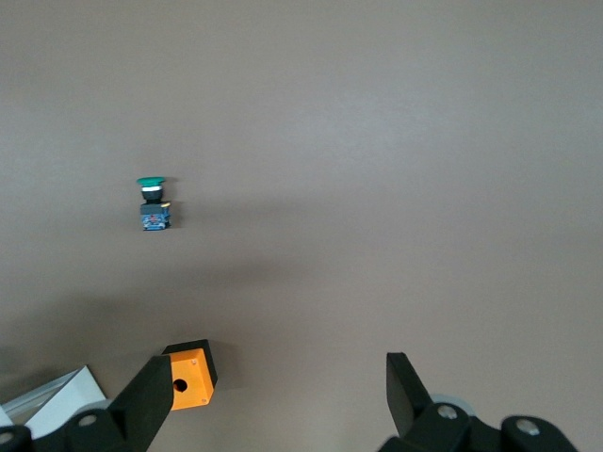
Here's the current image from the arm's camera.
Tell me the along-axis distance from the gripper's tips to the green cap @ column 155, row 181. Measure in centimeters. About 38.6 cm.
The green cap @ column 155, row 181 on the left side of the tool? Yep.
